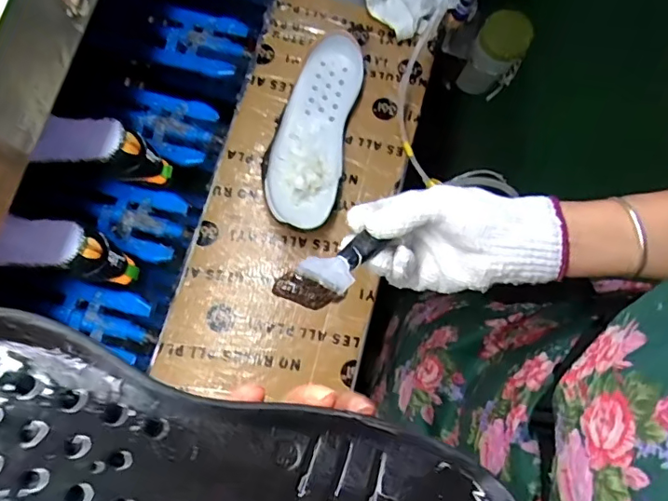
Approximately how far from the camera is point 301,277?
36.3 centimetres

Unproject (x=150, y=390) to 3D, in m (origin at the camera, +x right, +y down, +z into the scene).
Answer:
(-0.074, 0.056, 0.206)

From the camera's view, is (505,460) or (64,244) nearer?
(505,460)

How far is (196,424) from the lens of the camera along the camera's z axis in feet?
0.70

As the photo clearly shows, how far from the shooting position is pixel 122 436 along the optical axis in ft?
0.66

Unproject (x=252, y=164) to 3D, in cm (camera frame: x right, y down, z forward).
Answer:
(-10.4, -11.0, 66.2)

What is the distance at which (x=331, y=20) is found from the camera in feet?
2.30

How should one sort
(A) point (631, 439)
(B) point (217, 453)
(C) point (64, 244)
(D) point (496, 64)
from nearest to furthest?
(B) point (217, 453) → (A) point (631, 439) → (C) point (64, 244) → (D) point (496, 64)

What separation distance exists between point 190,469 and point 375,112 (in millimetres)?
566

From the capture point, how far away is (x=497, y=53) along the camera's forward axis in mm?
763

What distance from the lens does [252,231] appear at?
648mm

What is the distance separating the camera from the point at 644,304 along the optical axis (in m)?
0.29

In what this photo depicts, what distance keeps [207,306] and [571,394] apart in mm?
423

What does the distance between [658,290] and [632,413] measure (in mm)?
68

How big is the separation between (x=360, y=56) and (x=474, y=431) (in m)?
0.47

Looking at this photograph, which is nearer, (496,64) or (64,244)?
(64,244)

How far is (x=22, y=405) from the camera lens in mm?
192

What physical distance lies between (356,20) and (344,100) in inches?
4.75

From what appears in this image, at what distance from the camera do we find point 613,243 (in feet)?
1.30

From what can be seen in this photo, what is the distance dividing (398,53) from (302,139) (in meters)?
0.18

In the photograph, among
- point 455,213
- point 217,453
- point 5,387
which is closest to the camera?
point 5,387

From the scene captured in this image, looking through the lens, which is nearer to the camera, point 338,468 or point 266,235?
point 338,468

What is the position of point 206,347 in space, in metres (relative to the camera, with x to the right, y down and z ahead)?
(-0.150, 0.114, 0.605)
